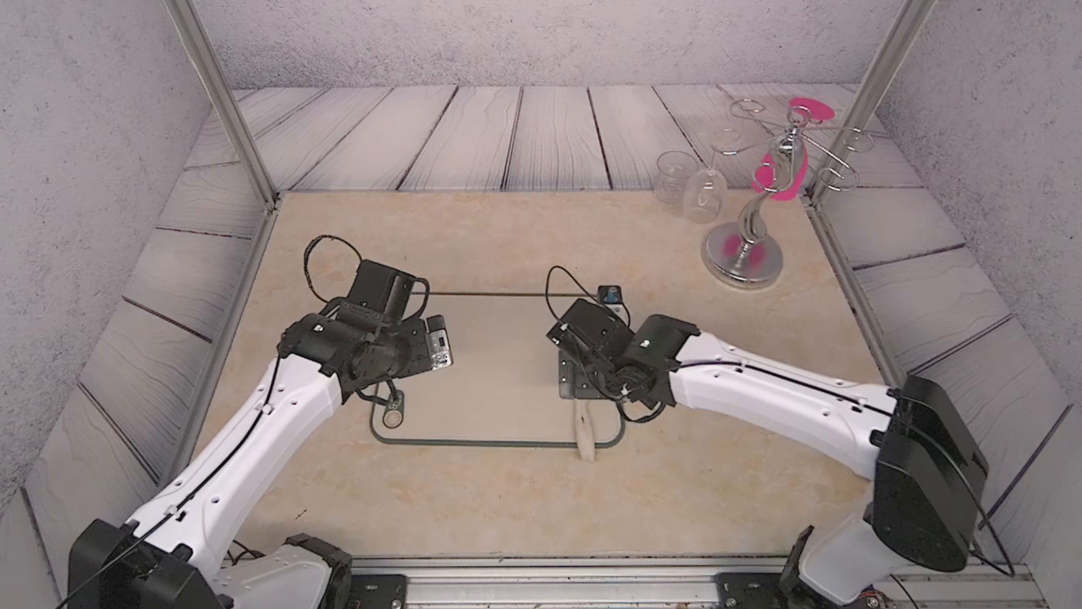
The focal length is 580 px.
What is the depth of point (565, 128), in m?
1.152
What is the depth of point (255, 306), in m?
1.060
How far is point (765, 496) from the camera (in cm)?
83.7
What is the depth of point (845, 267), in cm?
116.7
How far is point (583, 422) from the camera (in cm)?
88.0
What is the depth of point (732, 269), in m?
1.136
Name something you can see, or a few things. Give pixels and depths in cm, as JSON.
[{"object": "clear wine glass", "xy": [704, 192], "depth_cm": 103.7}, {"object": "chrome pink glass holder stand", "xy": [734, 255], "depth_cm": 111.8}, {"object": "clear drinking glass", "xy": [671, 167], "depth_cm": 121.9}]
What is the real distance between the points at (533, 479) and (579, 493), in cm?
7.0
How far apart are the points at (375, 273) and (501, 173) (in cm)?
65.0
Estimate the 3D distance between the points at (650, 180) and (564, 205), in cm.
20.1
